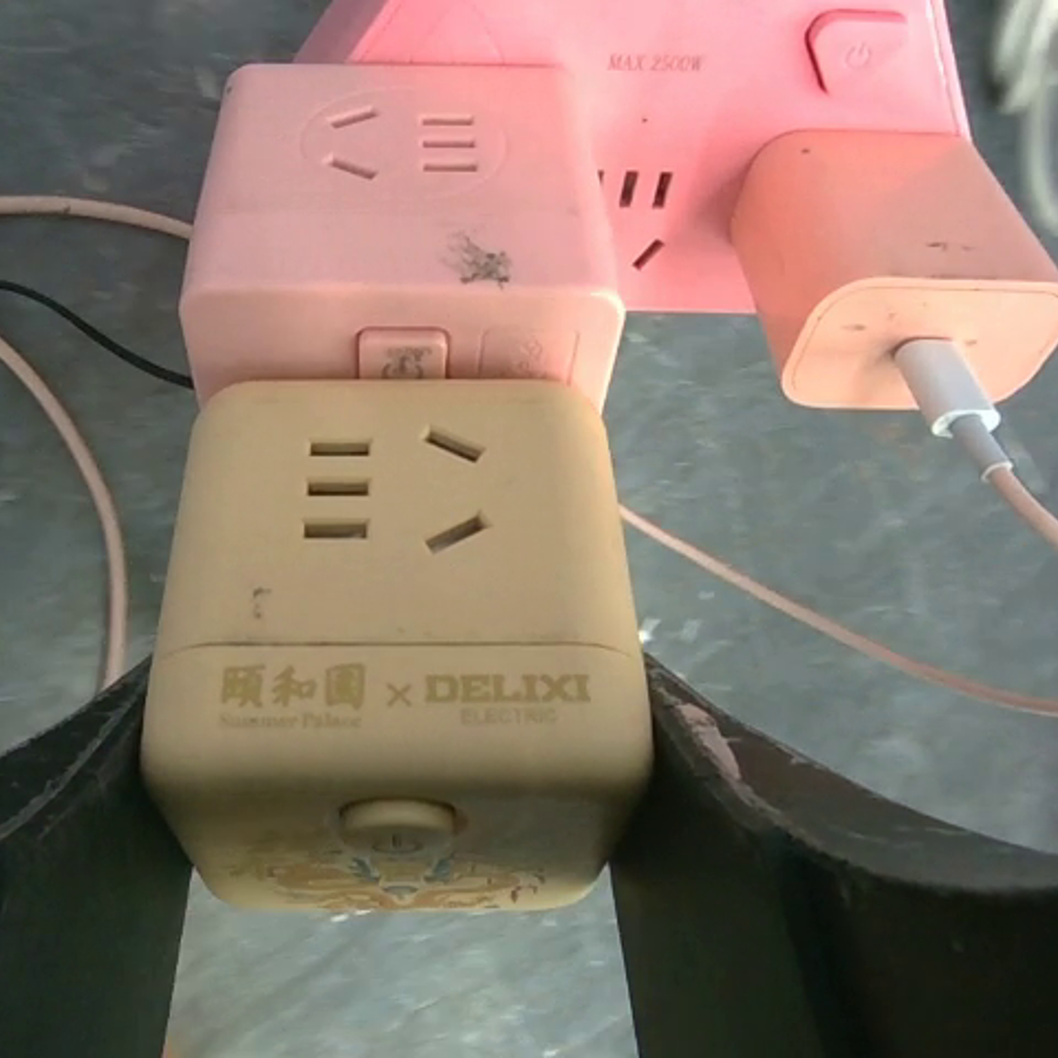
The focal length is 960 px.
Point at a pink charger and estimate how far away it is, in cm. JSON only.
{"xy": [895, 265], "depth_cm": 13.9}
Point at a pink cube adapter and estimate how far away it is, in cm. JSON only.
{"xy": [411, 221], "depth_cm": 12.4}
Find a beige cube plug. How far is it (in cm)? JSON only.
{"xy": [400, 596], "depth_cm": 10.6}
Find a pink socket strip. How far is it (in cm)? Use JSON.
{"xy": [697, 67], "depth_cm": 15.2}
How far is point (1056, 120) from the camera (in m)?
0.335
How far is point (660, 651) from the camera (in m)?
0.306
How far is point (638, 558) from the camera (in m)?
0.294
